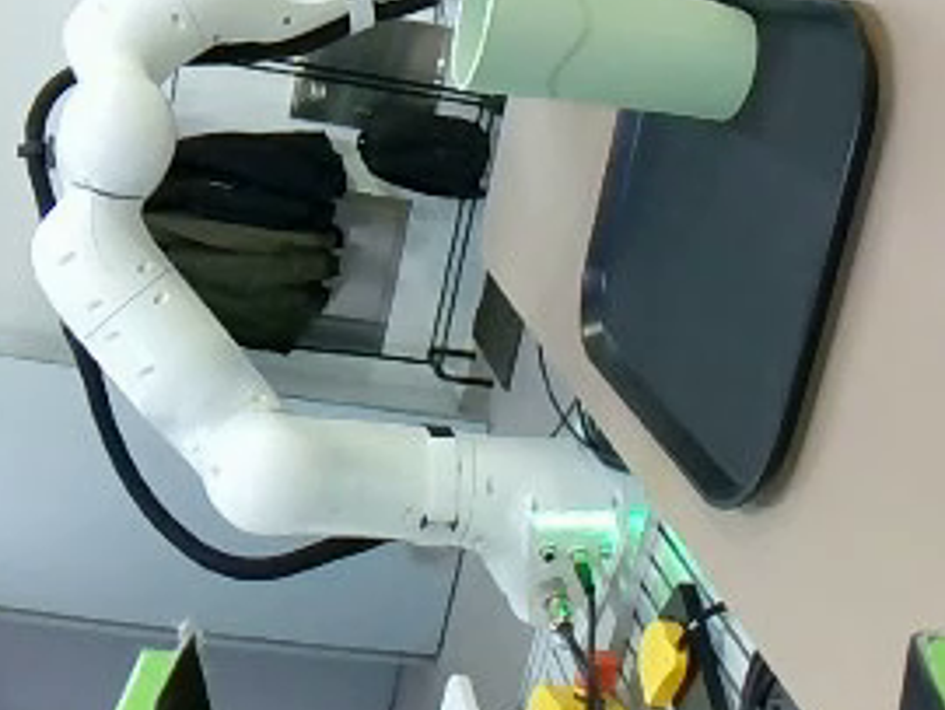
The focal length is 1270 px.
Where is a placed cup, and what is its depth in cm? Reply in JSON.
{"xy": [554, 26], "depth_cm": 65.0}
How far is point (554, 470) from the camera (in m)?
1.166
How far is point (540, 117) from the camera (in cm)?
114.5
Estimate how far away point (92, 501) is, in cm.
433.4
